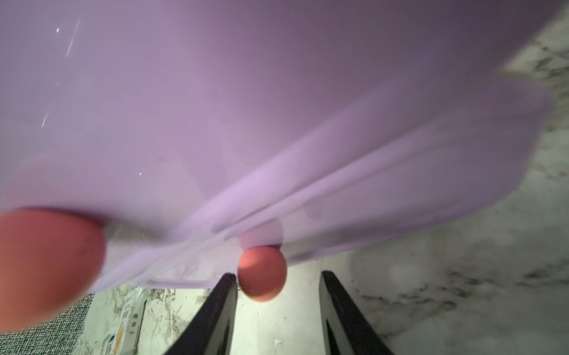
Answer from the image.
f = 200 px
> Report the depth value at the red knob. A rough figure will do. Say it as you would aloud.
nine centimetres
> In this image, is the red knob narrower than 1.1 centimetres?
nope
